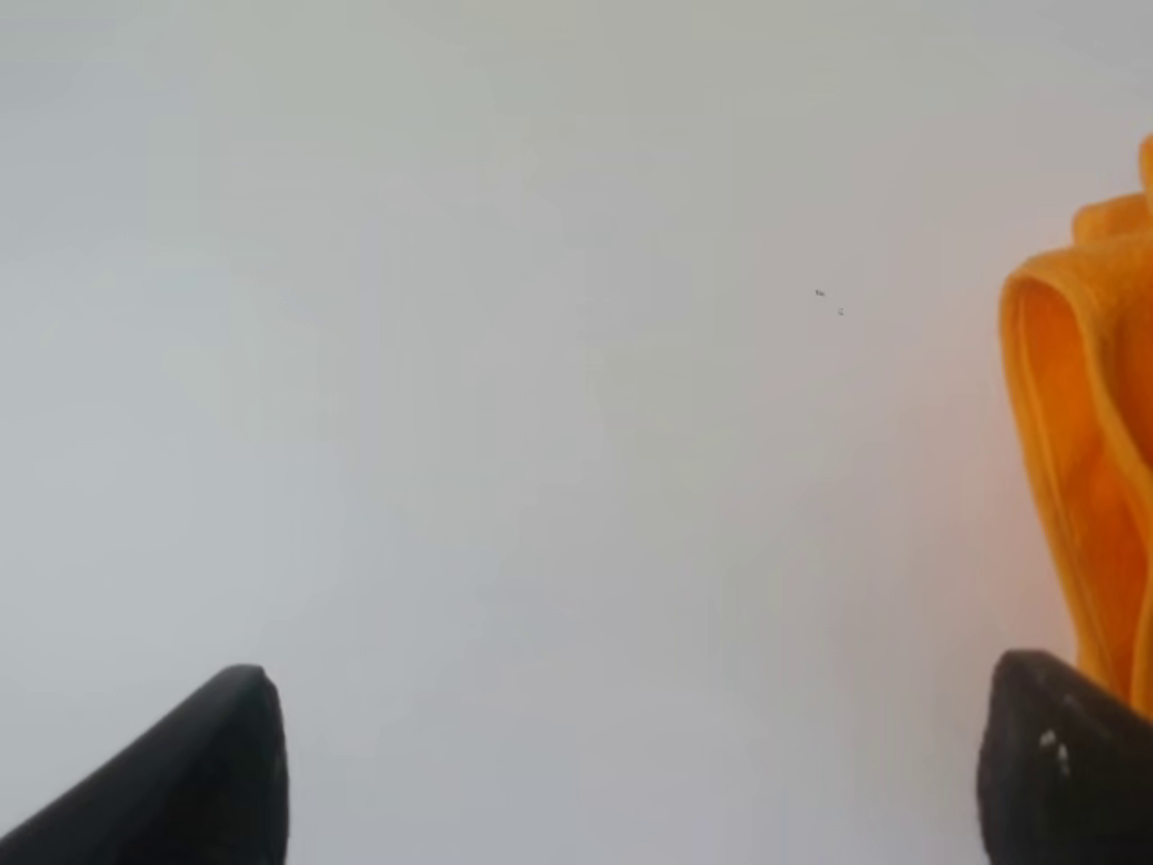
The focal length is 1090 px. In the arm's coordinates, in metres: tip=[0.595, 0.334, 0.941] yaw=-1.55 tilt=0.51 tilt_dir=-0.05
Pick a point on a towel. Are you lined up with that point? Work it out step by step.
Towel: at (1078, 301)
Where the gripper would land: (572, 608)
Offset right in the picture ≈ 0.122 m
Offset up in the picture ≈ 0.076 m
Picture right, in the arm's axes = (cos(yaw), sin(yaw)) = (cos(-1.55), sin(-1.55)) = (0.021, -1.000)
Picture up, in the arm's axes = (-sin(yaw), cos(yaw)) = (1.000, 0.021)
Move = offset right · picture right + offset up · picture up = 0.122 · (0.021, -1.000) + 0.076 · (1.000, 0.021) = (0.079, -0.120) m
Goal = tip + move = (0.595, 0.334) + (0.079, -0.120) = (0.674, 0.214) m
Distance to move = √(0.079² + (-0.120)²) = 0.144 m
Lined up (within 0.02 m)? 0.144 ≥ 0.02, so no
